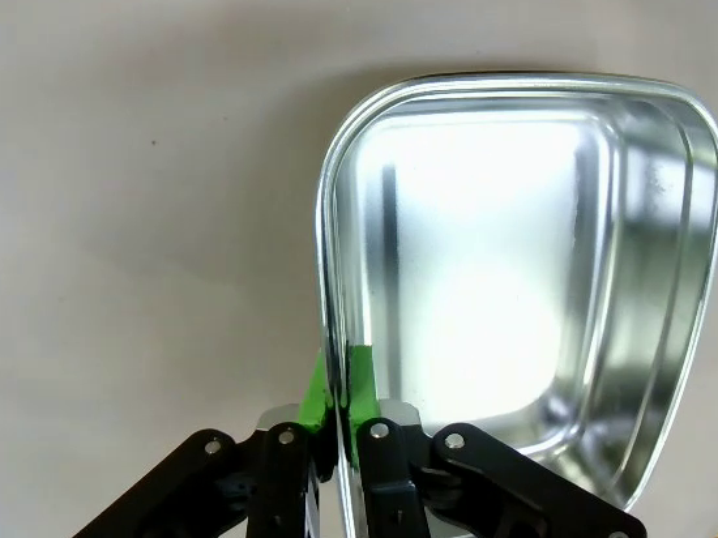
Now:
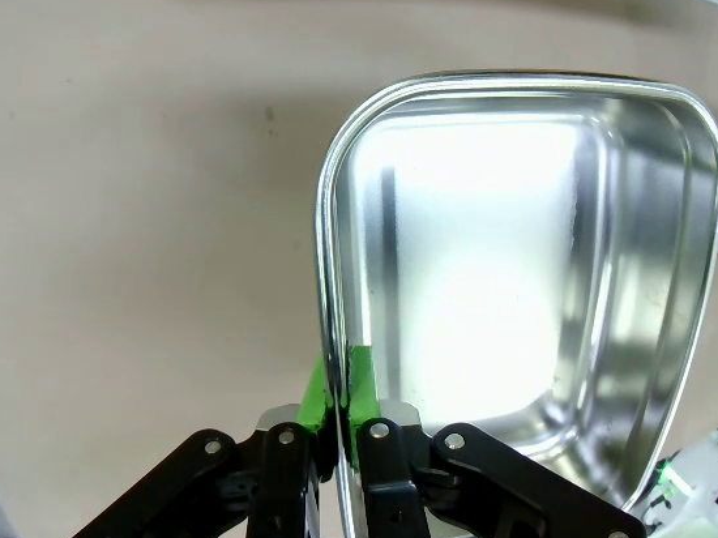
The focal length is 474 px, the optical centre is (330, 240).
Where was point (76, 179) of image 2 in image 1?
[34, 277]
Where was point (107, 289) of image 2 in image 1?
[128, 431]
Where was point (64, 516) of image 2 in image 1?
out of view
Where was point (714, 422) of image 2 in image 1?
out of view
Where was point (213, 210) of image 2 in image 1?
[278, 307]
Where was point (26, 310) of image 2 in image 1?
[26, 452]
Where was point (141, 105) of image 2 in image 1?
[109, 132]
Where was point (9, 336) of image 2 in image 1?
[16, 479]
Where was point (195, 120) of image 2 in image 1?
[215, 147]
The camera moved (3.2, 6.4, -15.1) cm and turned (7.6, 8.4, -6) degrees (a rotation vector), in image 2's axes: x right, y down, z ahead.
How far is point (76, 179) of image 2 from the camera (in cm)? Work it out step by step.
In image 1: (34, 277)
Lens distortion: too large to triangulate
Depth by eye ≈ 29.6 cm
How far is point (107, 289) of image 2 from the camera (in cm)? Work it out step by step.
In image 1: (128, 431)
Lens distortion: too large to triangulate
Depth by eye ≈ 31.4 cm
